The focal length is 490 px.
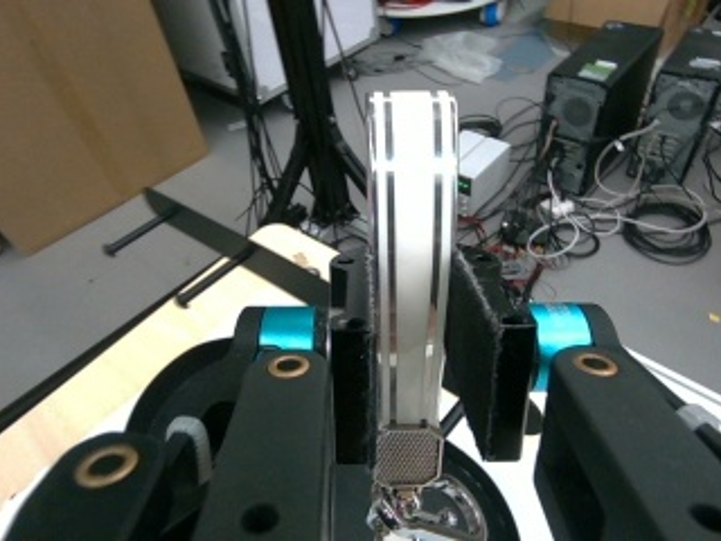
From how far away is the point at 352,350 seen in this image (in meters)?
0.079

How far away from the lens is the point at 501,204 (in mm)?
1468

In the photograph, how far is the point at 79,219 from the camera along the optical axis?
1.660m

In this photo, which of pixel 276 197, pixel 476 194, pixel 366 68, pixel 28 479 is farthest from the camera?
pixel 366 68

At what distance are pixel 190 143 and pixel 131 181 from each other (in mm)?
261

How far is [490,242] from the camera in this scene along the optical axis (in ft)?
4.520

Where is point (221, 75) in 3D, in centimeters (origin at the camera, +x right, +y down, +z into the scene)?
(-58.6, -82.5, 206.2)

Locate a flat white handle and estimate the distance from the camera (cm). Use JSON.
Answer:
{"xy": [413, 246], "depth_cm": 9.7}

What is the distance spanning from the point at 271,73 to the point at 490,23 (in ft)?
3.980

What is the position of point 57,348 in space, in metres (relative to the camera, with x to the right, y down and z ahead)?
(-0.819, 0.210, 1.312)

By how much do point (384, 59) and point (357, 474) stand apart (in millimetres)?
2283

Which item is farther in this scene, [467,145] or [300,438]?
[467,145]

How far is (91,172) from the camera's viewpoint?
1.621 metres

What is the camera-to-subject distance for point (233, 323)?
18.70 inches

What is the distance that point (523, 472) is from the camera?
1.083 ft

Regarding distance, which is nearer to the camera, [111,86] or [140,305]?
[140,305]

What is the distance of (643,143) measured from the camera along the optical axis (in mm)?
1399

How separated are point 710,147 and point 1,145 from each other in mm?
2165
